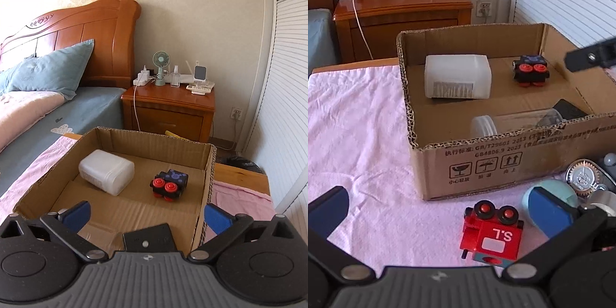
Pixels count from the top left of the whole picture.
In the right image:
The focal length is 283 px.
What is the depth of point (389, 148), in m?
0.324
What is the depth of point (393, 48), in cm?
96.3
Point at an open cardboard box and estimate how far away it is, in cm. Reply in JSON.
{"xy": [518, 167], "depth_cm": 26.1}
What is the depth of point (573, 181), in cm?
26.6
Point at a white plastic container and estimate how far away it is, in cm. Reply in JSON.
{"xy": [458, 76], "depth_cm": 34.4}
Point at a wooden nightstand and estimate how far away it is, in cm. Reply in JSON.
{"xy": [404, 20], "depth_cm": 89.9}
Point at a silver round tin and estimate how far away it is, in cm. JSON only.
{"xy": [606, 201], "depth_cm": 21.6}
